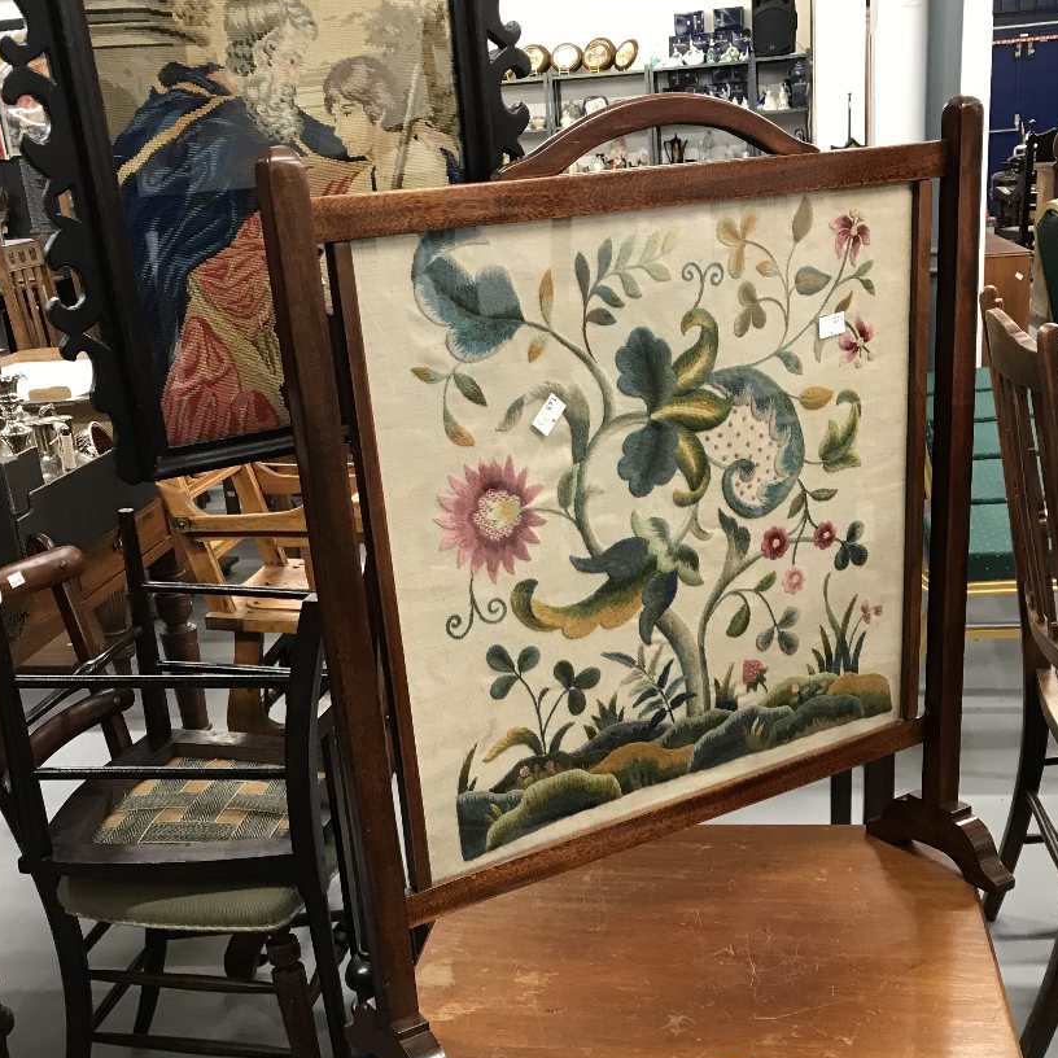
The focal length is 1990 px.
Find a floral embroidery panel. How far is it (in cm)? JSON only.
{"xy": [639, 502], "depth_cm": 163.4}
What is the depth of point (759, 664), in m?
1.754
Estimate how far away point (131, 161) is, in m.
1.656
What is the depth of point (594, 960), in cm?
181.9
